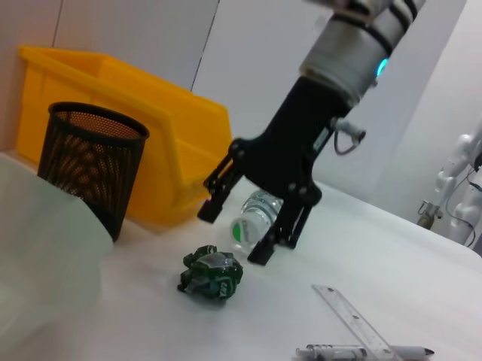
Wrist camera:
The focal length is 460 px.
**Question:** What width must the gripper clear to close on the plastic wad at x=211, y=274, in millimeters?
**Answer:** ~51 millimeters

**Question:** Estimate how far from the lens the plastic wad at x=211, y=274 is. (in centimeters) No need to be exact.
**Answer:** ~37 centimeters

